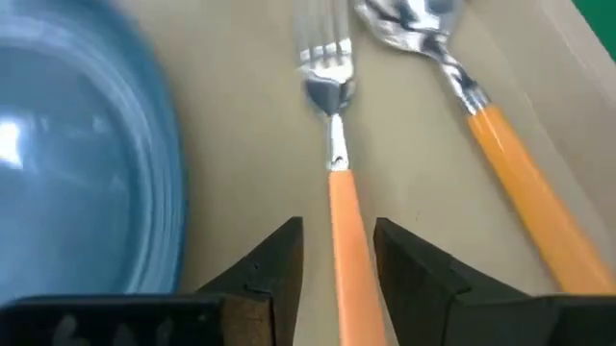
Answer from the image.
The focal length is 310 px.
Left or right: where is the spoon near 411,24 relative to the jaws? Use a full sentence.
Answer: In the photo, the spoon near 411,24 is found to the right of the gripper.
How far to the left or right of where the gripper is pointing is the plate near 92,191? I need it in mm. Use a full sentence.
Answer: For the fingers to line up with the plate near 92,191, the hand should shift 111 millimeters left.
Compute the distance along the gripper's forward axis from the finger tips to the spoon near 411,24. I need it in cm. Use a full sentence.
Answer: The along-axis distance from the fingertips to the spoon near 411,24 works out to 5.2 centimeters.
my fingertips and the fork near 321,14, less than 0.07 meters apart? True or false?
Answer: false
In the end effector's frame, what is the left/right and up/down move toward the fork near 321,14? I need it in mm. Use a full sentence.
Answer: The alignment correction needed for the fork near 321,14 in gripper coordinates is 5 millimeters left and 77 millimeters up.
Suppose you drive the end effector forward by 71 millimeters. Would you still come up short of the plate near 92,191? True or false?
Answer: false
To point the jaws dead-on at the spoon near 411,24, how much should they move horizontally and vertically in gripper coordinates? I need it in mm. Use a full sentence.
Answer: To center the spoon near 411,24 on the tool axis, the gripper moves 33 millimeters right and 71 millimeters up.
